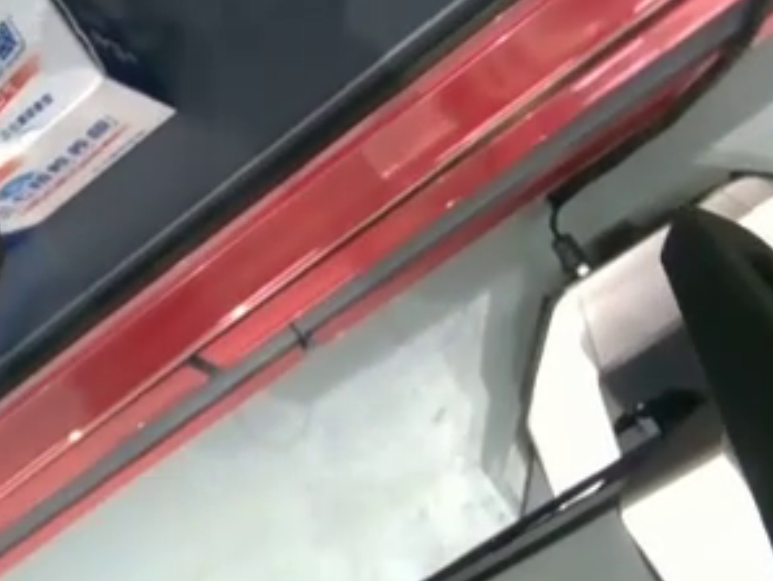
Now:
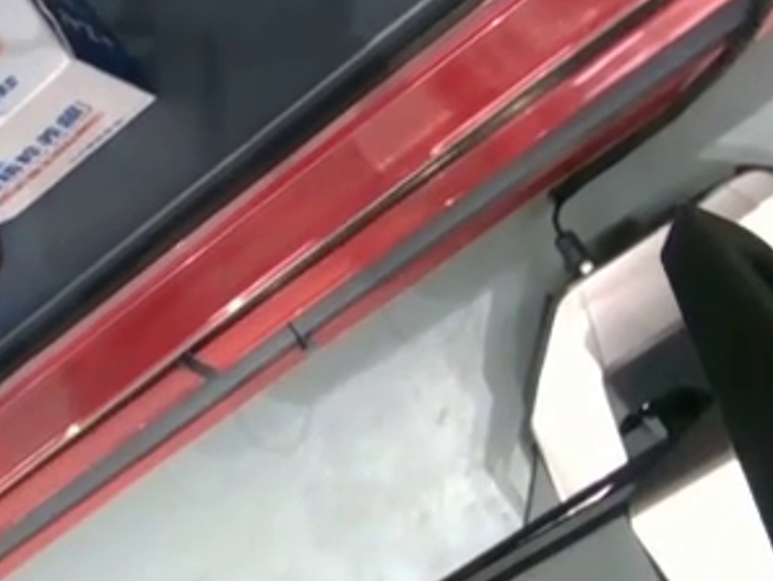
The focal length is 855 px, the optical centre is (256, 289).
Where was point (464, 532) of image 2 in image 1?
[461, 530]
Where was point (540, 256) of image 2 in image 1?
[537, 259]
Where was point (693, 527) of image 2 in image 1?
[684, 520]
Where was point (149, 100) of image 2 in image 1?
[169, 113]
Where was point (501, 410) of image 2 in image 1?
[497, 409]
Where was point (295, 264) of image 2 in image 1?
[305, 267]
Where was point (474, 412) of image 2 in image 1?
[471, 412]
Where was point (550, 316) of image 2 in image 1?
[547, 317]
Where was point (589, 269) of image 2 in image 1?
[586, 271]
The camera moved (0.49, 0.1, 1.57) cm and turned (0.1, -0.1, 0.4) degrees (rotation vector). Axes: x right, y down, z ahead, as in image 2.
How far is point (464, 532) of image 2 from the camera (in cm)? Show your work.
Same point in image 1: (461, 530)
Lens distortion: small
Corrected for the turn = (461, 530) rotated by (-0.1, 0.1, -0.4) degrees = (464, 530)
Parallax in y = 530 - 532 = -2 px, too small to triangulate
Depth by eye ≈ 114.8 cm
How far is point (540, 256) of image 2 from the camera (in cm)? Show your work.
Same point in image 1: (537, 259)
Lens distortion: small
Corrected for the turn = (537, 259) rotated by (-0.1, 0.1, -0.4) degrees = (538, 259)
Parallax in y = 259 - 256 = 3 px, too small to triangulate
Depth by eye ≈ 107.7 cm
